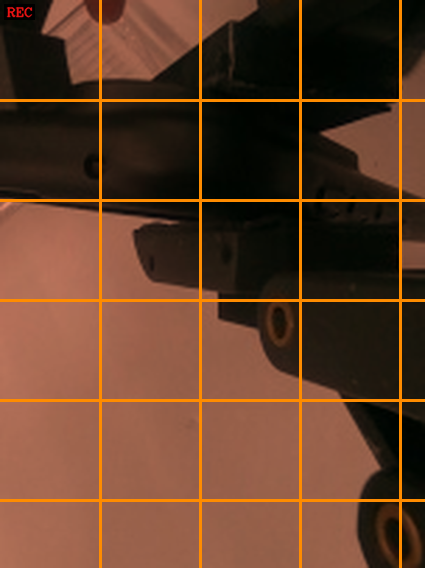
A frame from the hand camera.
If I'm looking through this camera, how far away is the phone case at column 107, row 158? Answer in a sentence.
The phone case at column 107, row 158 sits about 77 mm away.

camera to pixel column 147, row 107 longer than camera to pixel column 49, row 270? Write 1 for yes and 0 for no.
0

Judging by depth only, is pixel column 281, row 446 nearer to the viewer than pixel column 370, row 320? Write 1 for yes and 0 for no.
0

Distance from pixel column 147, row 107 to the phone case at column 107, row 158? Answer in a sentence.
I get 9 mm.

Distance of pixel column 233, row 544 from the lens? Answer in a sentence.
It's roughly 237 mm from the lens.

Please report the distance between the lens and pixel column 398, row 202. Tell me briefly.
Approximately 120 mm.

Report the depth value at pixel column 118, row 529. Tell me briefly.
255 mm or so.

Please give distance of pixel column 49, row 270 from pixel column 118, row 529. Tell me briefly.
Just about 136 mm.

